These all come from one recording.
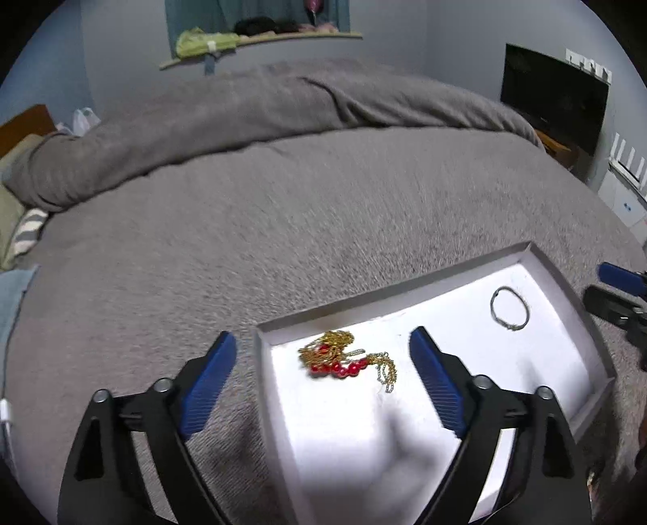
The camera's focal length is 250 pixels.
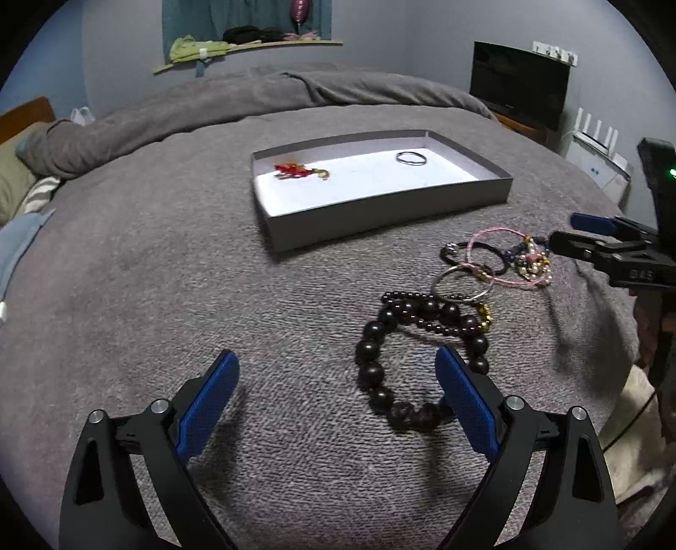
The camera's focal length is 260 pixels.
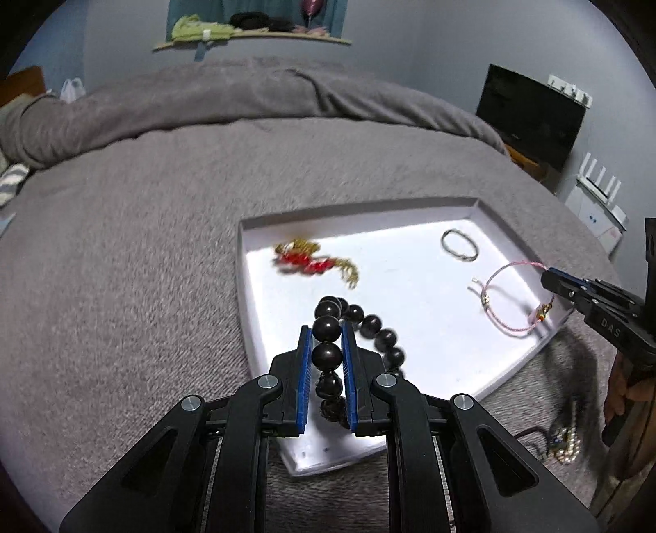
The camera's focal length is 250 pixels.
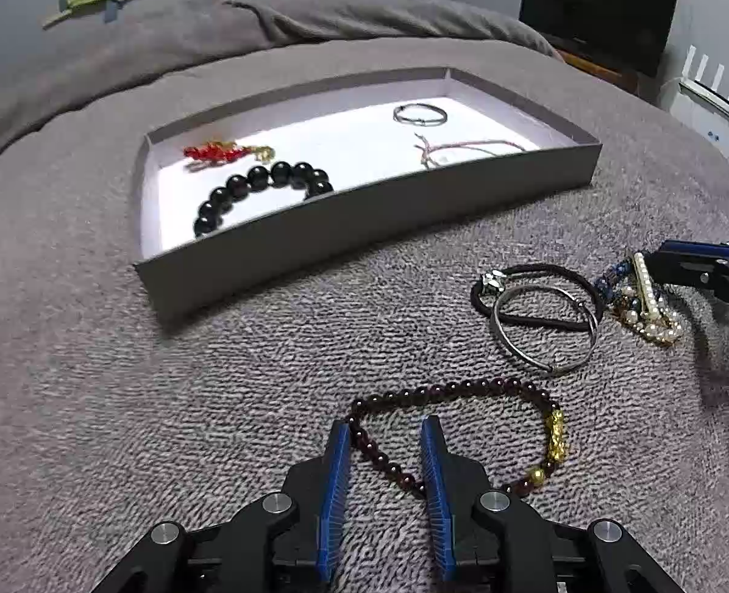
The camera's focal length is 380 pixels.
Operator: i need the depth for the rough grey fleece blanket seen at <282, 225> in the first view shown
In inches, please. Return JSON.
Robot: {"answer_in": 12}
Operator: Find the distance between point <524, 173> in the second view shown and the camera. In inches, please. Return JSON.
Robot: {"answer_in": 14}
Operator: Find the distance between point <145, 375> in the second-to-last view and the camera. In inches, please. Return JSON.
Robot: {"answer_in": 5}
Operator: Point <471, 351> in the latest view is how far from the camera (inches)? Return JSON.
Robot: {"answer_in": 5}
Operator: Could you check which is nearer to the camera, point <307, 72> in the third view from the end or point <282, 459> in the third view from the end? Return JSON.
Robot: {"answer": "point <282, 459> in the third view from the end"}
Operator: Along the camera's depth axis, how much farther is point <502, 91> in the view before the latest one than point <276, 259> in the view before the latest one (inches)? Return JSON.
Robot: {"answer_in": 30}
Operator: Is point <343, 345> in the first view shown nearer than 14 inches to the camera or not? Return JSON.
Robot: {"answer": true}
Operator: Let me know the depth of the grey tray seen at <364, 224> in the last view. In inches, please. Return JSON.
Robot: {"answer_in": 7}
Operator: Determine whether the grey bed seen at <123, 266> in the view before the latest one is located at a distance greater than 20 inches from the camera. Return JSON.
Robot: {"answer": false}
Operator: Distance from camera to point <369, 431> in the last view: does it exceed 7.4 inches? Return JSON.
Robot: {"answer": false}
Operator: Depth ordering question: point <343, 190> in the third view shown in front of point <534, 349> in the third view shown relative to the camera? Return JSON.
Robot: {"answer": false}
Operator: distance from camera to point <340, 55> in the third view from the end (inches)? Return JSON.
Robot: {"answer_in": 67}
